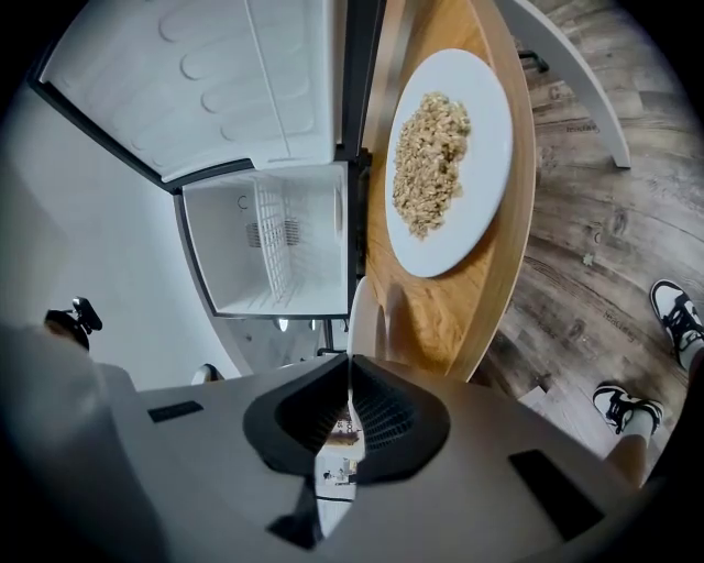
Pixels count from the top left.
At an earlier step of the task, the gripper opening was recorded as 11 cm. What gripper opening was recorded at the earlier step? The recorded gripper opening was 11 cm.
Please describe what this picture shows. A gripper is positioned near a wooden surface holding a white plate of grain-like food, beside an open white chest with a wire basket inside.
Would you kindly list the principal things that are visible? A white plate, grain-like food, a wooden surface, an open white chest with a wire basket, a gripper and a pair of black-and-white shoes are visible.
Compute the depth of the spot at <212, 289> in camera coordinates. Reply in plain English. As far as I can tell, the spot at <212, 289> is 0.415m from the camera.
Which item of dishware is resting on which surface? White plate on the wooden surface
